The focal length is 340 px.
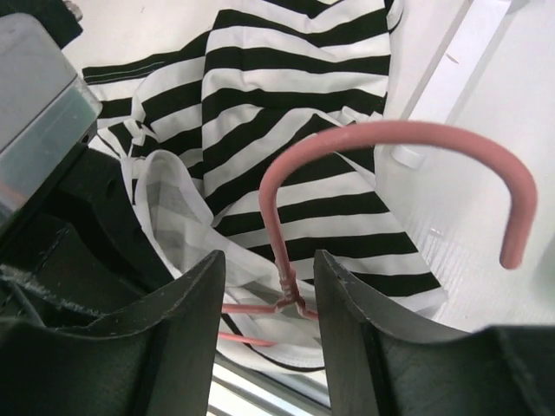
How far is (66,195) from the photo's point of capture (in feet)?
0.383

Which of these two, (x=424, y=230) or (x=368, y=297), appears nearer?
(x=368, y=297)

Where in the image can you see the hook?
(408, 134)

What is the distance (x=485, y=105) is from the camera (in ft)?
0.992

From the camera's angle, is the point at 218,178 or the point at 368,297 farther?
the point at 218,178

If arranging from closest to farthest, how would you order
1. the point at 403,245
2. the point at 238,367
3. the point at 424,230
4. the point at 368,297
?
the point at 368,297
the point at 403,245
the point at 424,230
the point at 238,367

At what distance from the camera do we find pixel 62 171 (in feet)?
0.375

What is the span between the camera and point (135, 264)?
15.2 centimetres

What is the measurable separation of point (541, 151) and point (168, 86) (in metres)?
0.331

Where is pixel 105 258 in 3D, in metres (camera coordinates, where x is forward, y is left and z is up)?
(0.142, 0.072, -0.020)

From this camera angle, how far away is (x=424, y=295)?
0.970 feet

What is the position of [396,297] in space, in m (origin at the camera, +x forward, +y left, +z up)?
(0.297, -0.105, -0.076)

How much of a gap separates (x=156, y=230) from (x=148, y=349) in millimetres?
212

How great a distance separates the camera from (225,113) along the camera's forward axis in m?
0.306

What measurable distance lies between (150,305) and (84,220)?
0.193 feet

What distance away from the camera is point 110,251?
0.140 metres

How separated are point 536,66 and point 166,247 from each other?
353 mm

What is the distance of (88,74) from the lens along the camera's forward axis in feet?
1.188
